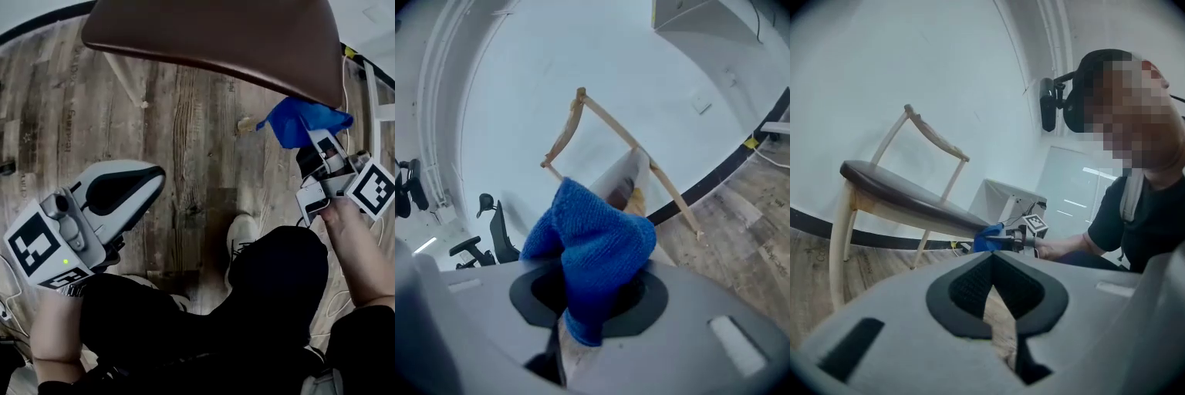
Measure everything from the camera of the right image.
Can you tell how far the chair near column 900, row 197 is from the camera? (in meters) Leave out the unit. 0.151
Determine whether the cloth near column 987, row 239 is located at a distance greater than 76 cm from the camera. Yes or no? no
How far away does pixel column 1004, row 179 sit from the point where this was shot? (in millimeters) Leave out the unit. 1504
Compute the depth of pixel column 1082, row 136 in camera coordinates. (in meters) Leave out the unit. 2.064
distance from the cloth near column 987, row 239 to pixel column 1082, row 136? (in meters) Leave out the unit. 3.236
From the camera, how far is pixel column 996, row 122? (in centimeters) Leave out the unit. 102.4
